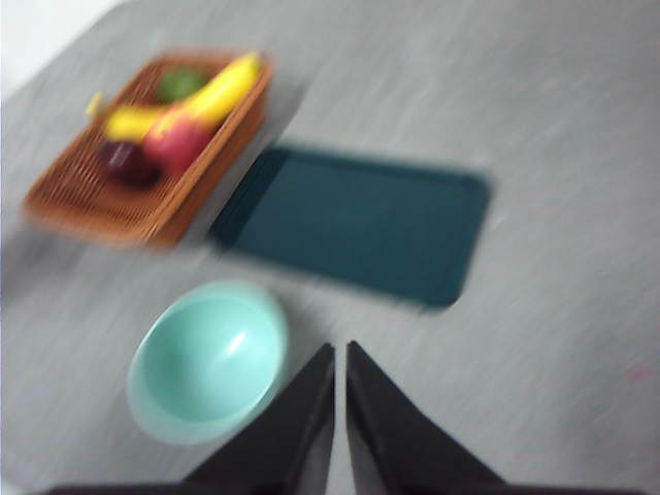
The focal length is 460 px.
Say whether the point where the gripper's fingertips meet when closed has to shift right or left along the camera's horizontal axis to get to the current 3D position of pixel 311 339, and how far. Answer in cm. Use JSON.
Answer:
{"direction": "left", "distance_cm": 2.4}

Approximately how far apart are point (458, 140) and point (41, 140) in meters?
0.587

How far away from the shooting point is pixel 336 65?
627 millimetres

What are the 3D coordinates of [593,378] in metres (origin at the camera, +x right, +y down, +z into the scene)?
(0.186, 0.097, 0.341)

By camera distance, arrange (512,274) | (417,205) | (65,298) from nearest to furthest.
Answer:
1. (512,274)
2. (417,205)
3. (65,298)

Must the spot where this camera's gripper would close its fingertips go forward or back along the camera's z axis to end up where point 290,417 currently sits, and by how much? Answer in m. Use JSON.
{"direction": "back", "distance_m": 0.039}

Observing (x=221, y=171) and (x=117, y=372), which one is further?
(x=221, y=171)

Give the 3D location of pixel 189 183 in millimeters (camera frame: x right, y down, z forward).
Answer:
(-148, -63, 463)

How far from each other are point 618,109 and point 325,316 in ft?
1.202

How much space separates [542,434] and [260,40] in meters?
0.638

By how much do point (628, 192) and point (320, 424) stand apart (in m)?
0.433

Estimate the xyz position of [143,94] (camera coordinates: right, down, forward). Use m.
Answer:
(-0.252, -0.197, 0.607)

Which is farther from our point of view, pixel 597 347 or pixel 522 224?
pixel 522 224

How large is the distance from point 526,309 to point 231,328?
25.3cm

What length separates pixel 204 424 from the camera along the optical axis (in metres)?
0.353

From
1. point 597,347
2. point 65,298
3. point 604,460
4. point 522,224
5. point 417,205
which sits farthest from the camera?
point 65,298

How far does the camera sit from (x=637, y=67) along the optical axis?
506mm

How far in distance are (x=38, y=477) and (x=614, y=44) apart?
724mm

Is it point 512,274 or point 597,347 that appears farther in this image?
point 512,274

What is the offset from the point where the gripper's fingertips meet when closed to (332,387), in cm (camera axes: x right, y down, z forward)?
(-0.2, 0.2, -1.8)

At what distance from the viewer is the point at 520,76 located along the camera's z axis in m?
0.537

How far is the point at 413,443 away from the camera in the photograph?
75mm

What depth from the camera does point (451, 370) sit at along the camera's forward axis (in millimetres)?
366

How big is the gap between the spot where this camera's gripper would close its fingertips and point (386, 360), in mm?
269

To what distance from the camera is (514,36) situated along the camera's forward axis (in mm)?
581

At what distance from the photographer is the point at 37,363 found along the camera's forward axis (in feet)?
1.488

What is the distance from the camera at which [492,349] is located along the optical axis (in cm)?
36.9
